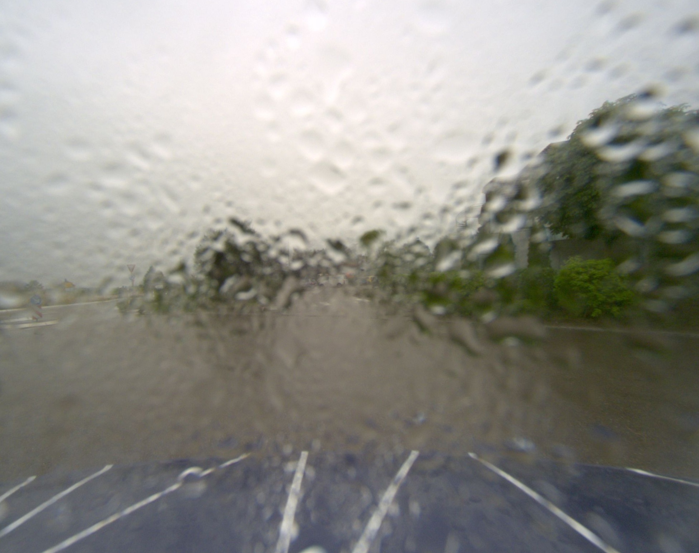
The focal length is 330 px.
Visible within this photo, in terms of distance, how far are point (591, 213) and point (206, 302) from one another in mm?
23779

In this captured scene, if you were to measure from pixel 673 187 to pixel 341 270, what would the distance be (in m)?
46.7

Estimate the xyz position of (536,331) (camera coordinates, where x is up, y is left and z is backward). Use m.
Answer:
(-1.58, -5.16, -10.00)

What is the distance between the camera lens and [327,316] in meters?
15.3

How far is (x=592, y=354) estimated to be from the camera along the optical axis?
995 cm

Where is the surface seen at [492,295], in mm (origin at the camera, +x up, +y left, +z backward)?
(-690, -4858, -12235)

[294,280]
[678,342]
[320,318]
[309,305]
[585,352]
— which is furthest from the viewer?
[294,280]

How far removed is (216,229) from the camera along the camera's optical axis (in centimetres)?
2964

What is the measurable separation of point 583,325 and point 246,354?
31.5 feet

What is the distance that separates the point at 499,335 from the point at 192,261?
26.6 metres

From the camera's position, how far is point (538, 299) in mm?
12129

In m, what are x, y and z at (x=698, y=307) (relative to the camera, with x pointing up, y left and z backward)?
(-0.76, -8.10, -8.94)

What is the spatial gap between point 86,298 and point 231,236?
27.2 metres

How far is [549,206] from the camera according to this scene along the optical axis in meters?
13.9

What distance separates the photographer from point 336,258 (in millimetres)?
57257

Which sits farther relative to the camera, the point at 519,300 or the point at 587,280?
the point at 519,300

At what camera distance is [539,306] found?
1132 cm

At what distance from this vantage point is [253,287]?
2776cm

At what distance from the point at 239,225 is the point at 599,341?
22.5m

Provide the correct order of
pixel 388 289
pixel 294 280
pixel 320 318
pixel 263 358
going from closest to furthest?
1. pixel 263 358
2. pixel 320 318
3. pixel 388 289
4. pixel 294 280

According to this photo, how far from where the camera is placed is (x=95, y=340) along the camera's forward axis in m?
11.0

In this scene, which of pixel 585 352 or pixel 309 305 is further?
pixel 309 305
